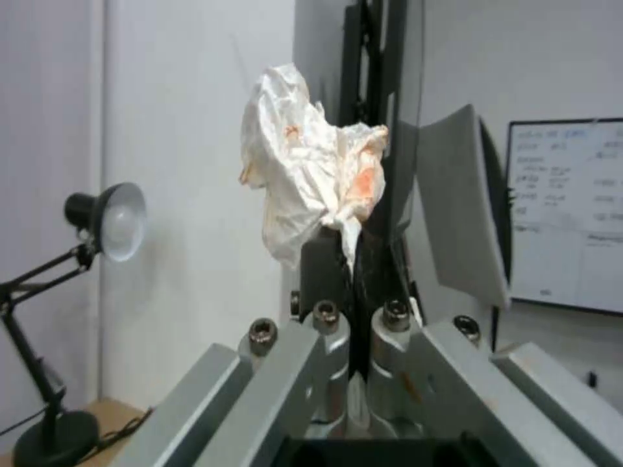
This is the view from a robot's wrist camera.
Query: Please tell me the depth of pixel (231, 287) as seen from the camera. (in meters) Round it. Digits only.
Result: 0.73
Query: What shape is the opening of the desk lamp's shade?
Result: Round
Query: Distance of pixel (598, 23) relative to the crumpled white tissue at (305, 181)? (in meters) Round it. Digits only.
Result: 3.04
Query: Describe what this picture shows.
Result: A metal gripper holds up a crumpled white piece of tissue or wrapper with orange-red stains, with a black desk lamp on the left and a whiteboard on the right.
Query: Given the crumpled white tissue at (305, 181) and pixel (86, 341), return the one closer to the camera.
Result: crumpled white tissue at (305, 181)
Query: Give the depth of pixel (598, 23) relative to the camera. (in meters) Round it. Digits only.
Result: 2.18
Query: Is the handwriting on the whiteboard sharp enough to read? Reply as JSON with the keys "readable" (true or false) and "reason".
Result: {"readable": false, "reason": "the writing is too blurry to make out"}
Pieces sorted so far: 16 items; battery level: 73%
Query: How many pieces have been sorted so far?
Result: 16 items
